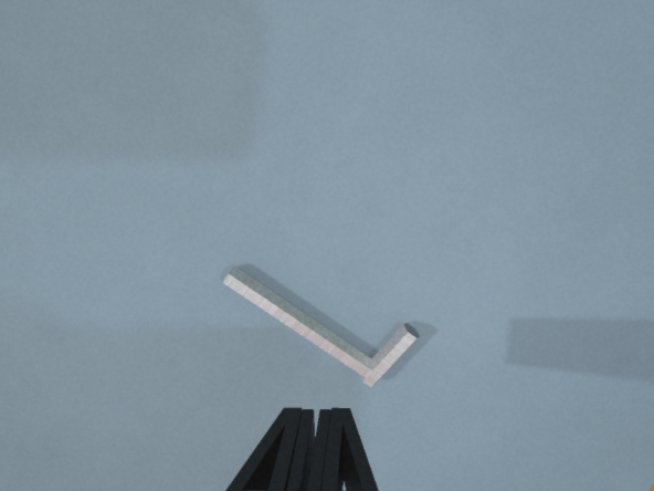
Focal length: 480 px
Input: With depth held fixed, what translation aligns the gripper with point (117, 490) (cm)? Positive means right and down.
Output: [-7.1, 5.9]
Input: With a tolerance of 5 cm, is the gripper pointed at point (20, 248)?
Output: No
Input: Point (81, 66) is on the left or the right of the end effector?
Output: left
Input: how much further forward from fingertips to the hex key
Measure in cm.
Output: 3.7
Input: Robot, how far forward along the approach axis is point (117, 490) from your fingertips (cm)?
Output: 4.2
